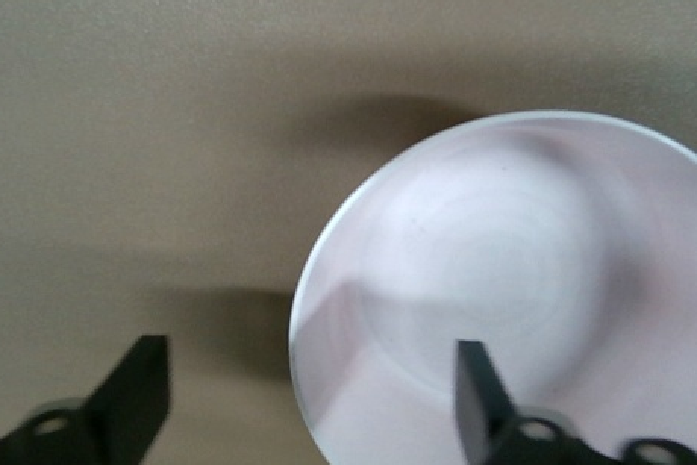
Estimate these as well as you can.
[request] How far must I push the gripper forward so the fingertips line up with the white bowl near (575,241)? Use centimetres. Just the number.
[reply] 1.9
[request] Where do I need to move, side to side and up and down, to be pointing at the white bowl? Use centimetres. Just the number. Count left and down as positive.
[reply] [-8.0, -3.6]
